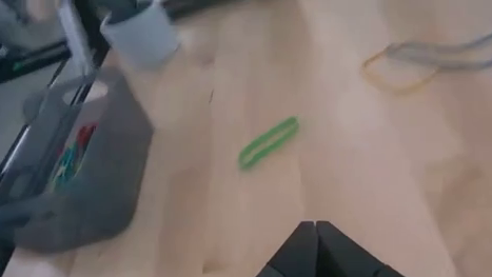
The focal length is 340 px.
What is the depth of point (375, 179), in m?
0.287
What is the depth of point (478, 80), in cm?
32.3
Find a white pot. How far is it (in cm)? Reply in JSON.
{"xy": [140, 37], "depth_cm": 50.9}
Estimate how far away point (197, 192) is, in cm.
34.2
